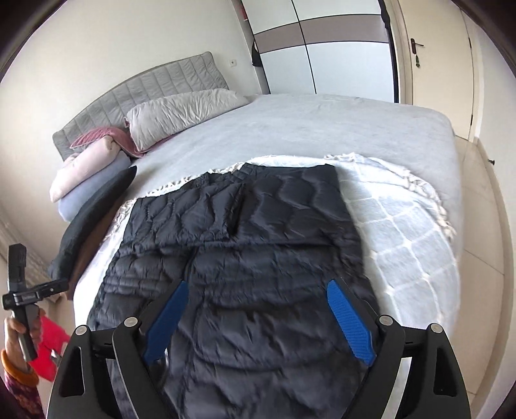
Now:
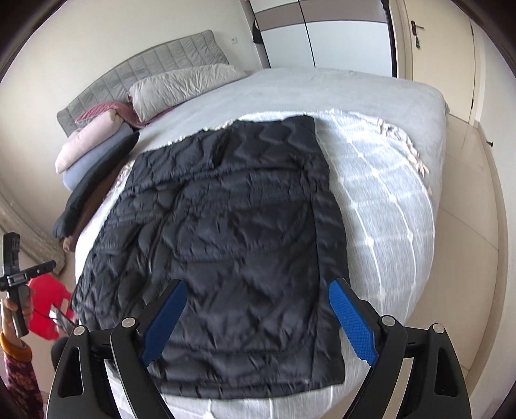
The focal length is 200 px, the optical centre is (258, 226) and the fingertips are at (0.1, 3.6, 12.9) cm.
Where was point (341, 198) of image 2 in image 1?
[376, 281]
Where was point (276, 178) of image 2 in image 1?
[306, 259]
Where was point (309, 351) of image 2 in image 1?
out of view
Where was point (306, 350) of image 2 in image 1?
out of view
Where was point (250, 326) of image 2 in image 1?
out of view
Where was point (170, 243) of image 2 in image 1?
[187, 332]
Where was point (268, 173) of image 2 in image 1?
[297, 253]
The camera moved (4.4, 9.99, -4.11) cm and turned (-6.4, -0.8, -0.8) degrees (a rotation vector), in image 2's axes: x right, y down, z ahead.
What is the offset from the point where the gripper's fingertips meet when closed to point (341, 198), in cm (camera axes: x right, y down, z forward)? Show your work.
Same point in image 1: (376, 281)
Lens distortion: too large to triangulate
Depth by eye ≈ 29.7 cm
Right of the camera ≈ 13.3 cm
Down from the camera ≈ -4.4 cm
Offset = (right, down, depth) - fingertips = (13.3, -4.4, 29.7) - (0.1, 3.6, 12.9) = (13.2, -8.0, 16.8) cm
Between the fingers? no
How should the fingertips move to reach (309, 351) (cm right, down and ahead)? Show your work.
Same point in image 1: out of view, so can't triangulate
Depth by eye ≈ 14.9 cm
Right of the camera ≈ 4.6 cm
Down from the camera ≈ 11.3 cm
Offset = (right, down, depth) - fingertips = (4.6, 11.3, 14.9) - (0.1, 3.6, 12.9) = (4.5, 7.7, 2.0) cm
Between the fingers? no
